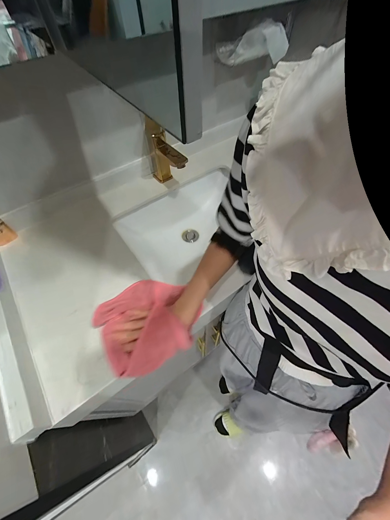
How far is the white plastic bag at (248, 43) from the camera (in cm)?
57.2
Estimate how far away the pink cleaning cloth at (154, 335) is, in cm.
44.3
